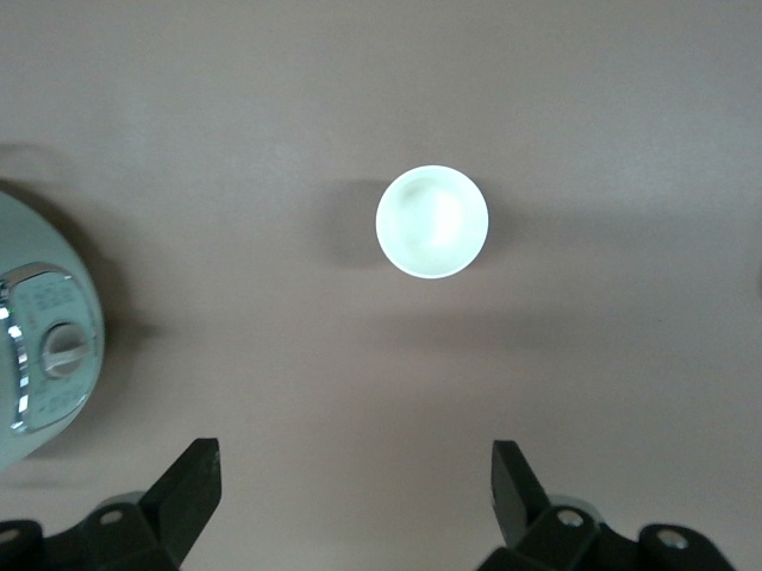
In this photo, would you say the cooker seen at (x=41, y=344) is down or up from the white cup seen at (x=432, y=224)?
down
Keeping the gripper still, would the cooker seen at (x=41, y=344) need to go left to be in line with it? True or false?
False.
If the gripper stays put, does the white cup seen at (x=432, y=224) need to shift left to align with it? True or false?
True.
